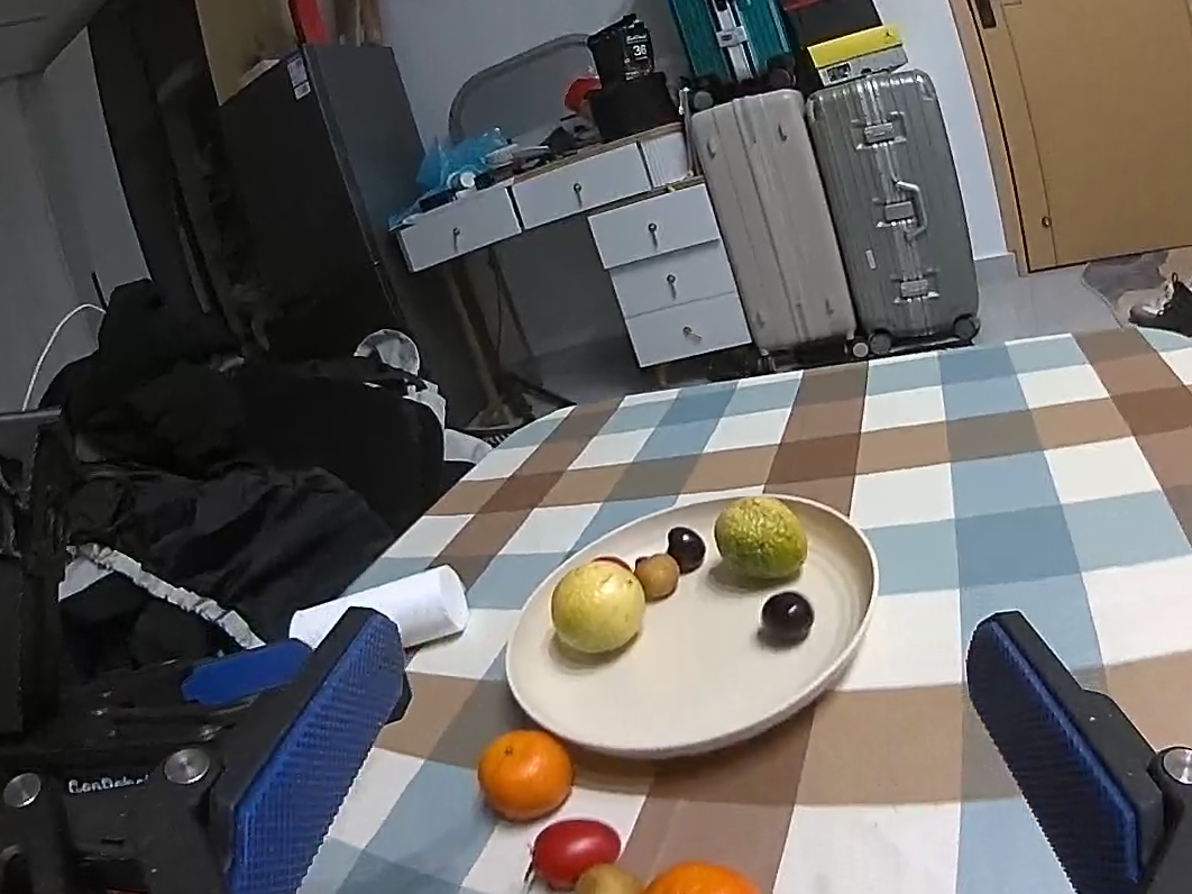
Which horizontal direction in the image must a gripper holding the yellow-green round fruit at (762, 536) go to deliver it to the red tomato at (575, 846), left or right?
left
If you sort the red tomato at (575, 846) and the yellow-green round fruit at (762, 536) by negative x ascending, which is at index 0, the red tomato at (575, 846) or the yellow-green round fruit at (762, 536)?
the yellow-green round fruit
If they were matching objects, which would take up more pixels in this wrist-camera shot, the yellow-green round fruit at (762, 536) or the red tomato at (575, 846)?
the red tomato
Suppose a leash fixed at the camera lets a toy go as far as the red tomato at (575, 846) at most. Could the toy get to the yellow-green round fruit at (762, 536)?
no
